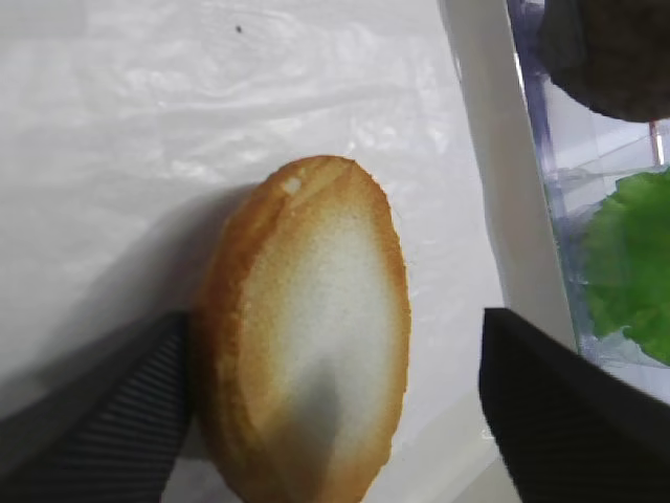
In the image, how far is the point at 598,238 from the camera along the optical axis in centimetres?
27.8

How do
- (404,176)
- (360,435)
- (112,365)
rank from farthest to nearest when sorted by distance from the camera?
(404,176)
(360,435)
(112,365)

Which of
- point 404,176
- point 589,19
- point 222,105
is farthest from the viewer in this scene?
point 589,19

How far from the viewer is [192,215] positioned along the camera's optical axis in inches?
5.92

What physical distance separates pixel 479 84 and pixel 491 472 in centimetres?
17.2

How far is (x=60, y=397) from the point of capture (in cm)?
8.1

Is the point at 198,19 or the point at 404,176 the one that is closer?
the point at 198,19

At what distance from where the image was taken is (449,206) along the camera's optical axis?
0.735ft

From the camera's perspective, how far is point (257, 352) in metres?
0.114

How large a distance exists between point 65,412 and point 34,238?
6.5 cm

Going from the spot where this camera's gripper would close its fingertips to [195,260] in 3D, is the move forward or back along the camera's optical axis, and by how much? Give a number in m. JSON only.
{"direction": "forward", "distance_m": 0.029}

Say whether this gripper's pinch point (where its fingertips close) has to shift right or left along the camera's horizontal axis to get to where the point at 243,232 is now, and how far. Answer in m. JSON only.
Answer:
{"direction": "left", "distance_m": 0.023}

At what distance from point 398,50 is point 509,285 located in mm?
120

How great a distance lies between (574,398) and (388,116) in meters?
0.144

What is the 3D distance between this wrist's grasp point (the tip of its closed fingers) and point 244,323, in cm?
2.4

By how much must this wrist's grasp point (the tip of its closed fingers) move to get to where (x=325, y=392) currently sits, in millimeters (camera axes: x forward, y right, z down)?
(8, -4, 13)

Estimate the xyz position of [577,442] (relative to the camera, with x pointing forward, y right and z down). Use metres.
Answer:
(0.077, 0.036, 0.032)

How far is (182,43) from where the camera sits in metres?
0.152

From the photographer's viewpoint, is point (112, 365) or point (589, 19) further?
point (589, 19)

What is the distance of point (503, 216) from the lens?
9.53 inches

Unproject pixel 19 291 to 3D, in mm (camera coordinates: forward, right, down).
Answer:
(123, -75, 15)

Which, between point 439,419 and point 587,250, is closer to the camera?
point 439,419

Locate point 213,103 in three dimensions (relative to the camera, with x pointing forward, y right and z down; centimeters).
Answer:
(15.7, -3.8, -3.8)

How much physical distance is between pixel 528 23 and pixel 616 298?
0.154m

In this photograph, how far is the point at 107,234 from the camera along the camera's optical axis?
0.446 feet

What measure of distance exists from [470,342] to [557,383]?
0.146 metres

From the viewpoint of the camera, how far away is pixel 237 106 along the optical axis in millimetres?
162
